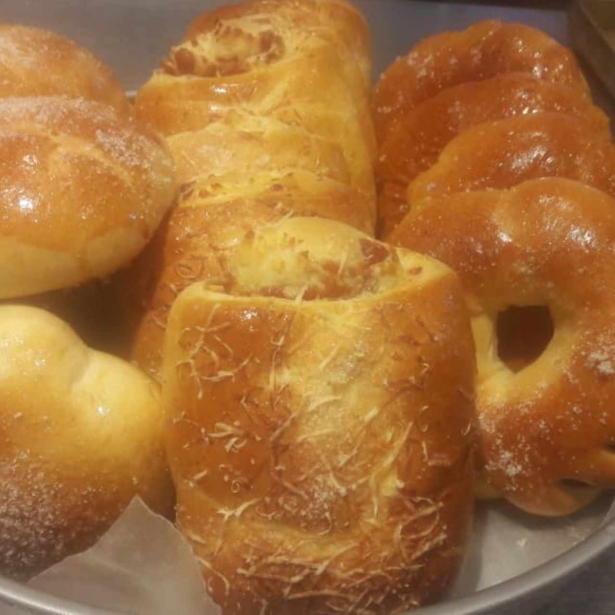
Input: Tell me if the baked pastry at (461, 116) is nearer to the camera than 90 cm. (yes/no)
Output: Yes
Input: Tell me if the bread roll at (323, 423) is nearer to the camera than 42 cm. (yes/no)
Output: Yes
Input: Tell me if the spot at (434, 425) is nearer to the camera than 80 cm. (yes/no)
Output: Yes
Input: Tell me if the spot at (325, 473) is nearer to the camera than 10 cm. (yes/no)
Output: No
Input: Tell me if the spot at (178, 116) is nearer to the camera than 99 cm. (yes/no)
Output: Yes
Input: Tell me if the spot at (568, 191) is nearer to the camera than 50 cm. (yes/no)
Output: Yes
